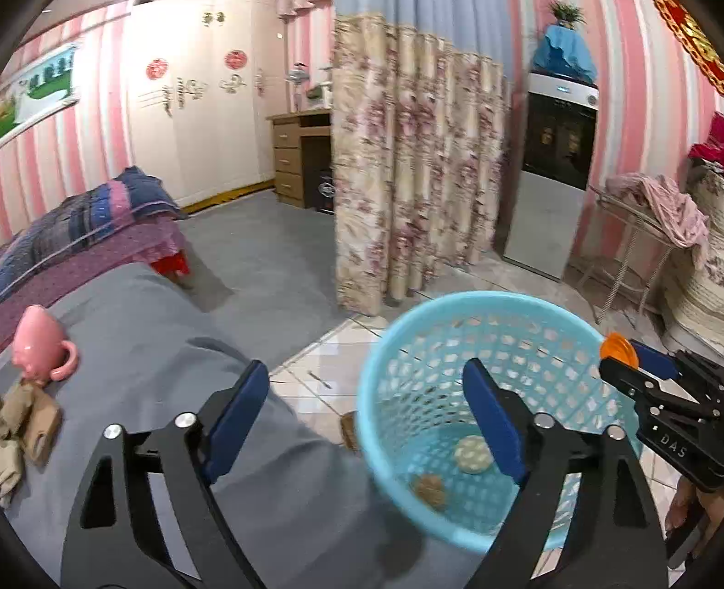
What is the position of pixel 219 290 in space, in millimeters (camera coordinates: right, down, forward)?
(-655, -14, 1186)

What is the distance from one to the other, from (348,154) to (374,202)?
148 mm

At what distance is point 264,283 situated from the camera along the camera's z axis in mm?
1229

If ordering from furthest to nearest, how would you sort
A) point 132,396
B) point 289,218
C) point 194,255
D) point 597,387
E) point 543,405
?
point 289,218 → point 194,255 → point 543,405 → point 597,387 → point 132,396

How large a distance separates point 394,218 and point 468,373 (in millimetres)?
795

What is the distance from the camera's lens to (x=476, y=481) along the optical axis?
1.019ft

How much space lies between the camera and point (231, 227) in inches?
71.90

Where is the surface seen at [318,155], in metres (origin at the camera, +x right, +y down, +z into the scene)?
(-0.319, -1.001, 1.866)

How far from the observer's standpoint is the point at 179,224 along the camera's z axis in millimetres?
1960

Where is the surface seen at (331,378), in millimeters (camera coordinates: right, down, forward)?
(-89, 248, 811)

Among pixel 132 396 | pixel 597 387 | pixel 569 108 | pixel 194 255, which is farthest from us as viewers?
pixel 194 255

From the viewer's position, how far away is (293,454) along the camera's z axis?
159mm

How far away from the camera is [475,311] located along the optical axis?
0.281 m

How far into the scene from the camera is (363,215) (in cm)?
75.1

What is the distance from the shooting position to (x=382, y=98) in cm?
57.1

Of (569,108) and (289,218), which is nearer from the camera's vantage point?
(569,108)

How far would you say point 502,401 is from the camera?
3.13 inches

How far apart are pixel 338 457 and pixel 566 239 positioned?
143.1cm

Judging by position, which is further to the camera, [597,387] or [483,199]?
[483,199]

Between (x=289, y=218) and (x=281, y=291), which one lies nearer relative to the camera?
(x=281, y=291)

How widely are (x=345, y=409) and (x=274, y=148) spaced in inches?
79.79

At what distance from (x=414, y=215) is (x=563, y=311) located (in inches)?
27.80

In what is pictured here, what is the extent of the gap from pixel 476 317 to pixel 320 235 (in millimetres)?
1458
